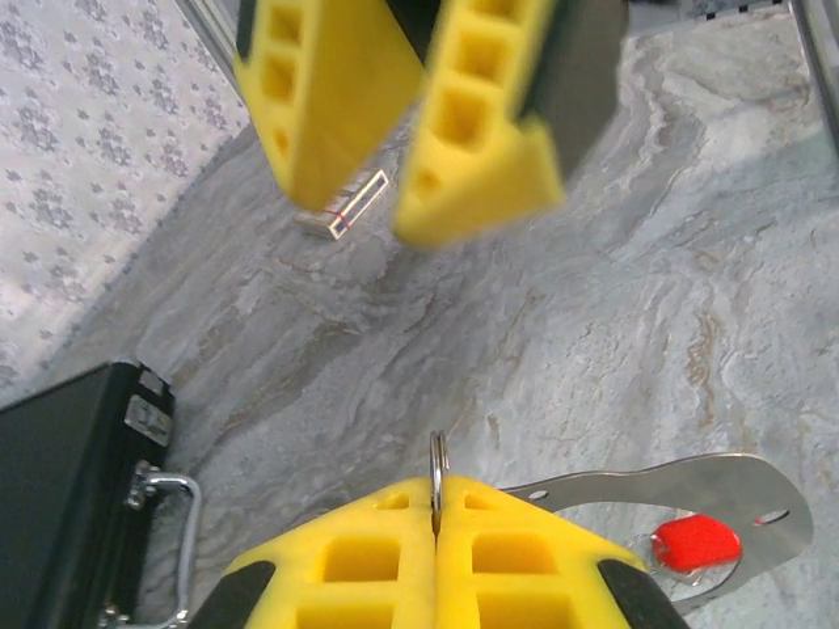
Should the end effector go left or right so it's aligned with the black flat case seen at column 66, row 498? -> Left
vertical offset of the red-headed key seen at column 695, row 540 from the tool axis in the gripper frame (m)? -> 0.120 m down
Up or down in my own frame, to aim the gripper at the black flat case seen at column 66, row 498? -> Down
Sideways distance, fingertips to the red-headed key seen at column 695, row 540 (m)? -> 0.120 m right
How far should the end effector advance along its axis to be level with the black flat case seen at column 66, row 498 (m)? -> ~0.164 m
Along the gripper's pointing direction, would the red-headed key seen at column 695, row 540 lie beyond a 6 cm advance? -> Yep
